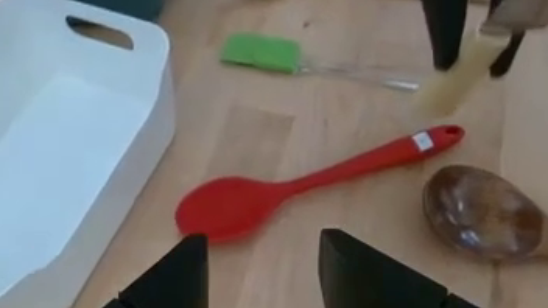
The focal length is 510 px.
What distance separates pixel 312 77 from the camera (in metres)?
0.391

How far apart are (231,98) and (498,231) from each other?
0.198 meters

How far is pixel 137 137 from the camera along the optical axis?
29.8cm

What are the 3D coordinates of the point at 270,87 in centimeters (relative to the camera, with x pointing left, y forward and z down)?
(0.4, 38.6, -5.0)

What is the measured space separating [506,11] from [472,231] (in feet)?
0.578

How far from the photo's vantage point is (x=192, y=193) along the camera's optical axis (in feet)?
1.062

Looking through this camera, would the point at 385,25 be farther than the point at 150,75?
Yes

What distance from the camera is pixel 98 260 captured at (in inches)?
12.29

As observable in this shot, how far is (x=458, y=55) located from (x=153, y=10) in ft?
0.988

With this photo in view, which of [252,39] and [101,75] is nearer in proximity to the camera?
[101,75]

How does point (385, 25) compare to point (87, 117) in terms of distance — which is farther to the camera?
point (385, 25)

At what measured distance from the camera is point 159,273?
8.2 cm

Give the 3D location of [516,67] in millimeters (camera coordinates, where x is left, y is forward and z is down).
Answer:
(-175, 392, -63)

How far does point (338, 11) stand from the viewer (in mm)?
426

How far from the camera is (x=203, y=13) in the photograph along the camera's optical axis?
16.93 inches

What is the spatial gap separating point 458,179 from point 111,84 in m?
0.252

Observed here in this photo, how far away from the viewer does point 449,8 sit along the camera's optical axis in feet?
0.583

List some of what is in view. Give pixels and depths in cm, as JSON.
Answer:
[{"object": "red spoon", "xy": [310, 181], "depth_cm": 33.0}]
